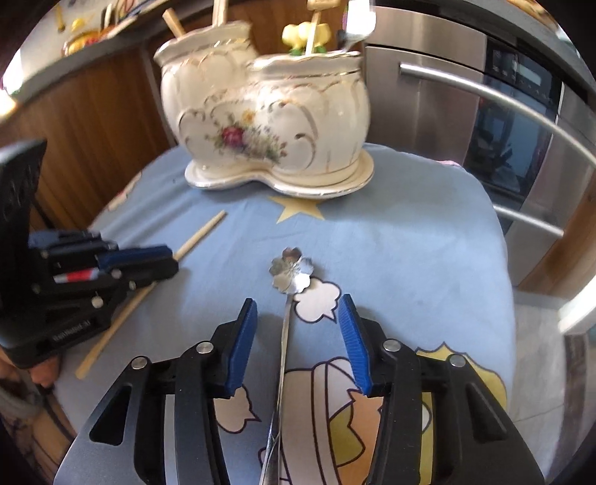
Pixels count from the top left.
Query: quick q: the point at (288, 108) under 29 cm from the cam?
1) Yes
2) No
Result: 1)
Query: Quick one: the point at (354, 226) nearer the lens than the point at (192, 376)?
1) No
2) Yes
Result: 1)
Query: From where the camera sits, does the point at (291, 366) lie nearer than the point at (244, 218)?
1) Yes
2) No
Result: 1)
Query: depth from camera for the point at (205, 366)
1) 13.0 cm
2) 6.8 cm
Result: 2)
